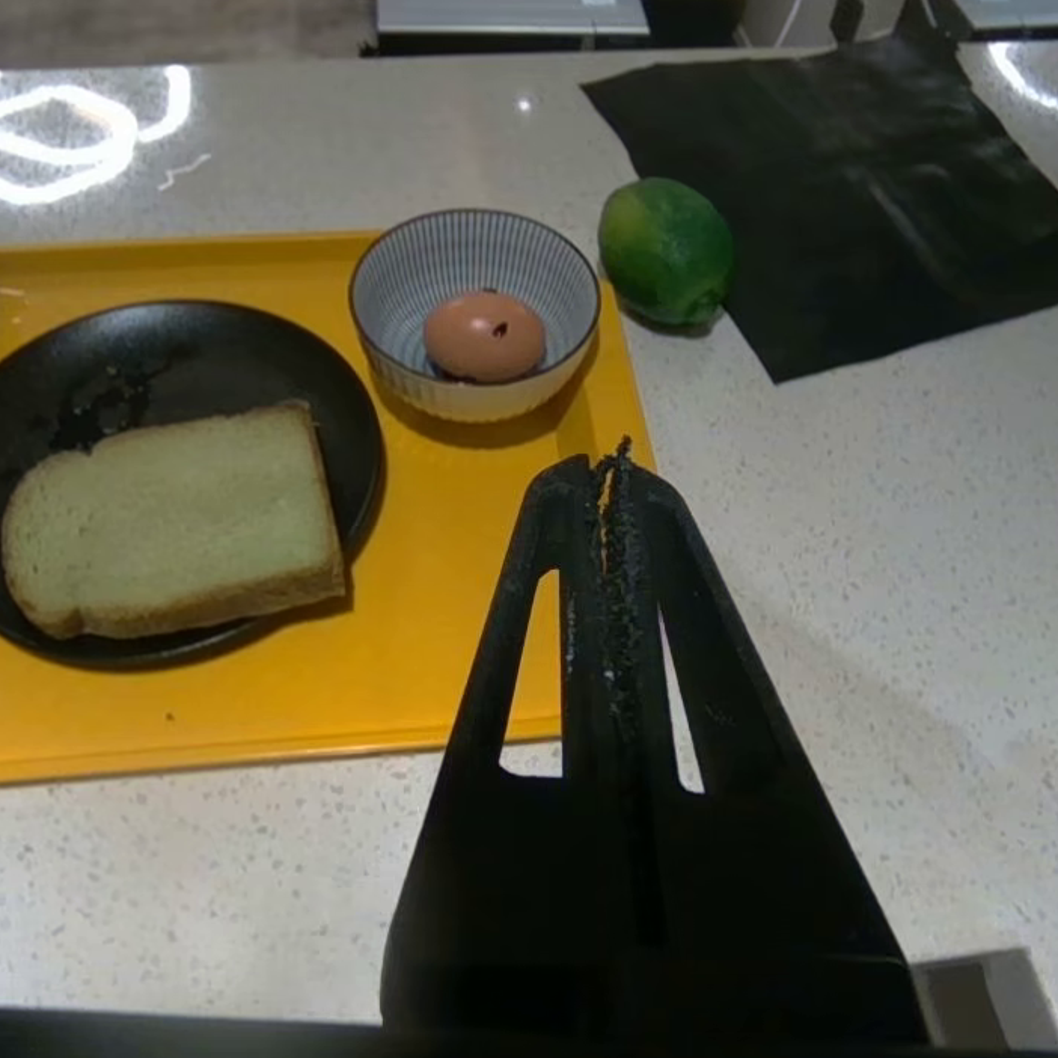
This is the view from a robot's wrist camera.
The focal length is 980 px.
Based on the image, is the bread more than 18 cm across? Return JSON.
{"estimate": false}
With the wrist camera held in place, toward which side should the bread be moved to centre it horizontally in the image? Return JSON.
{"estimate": "right"}
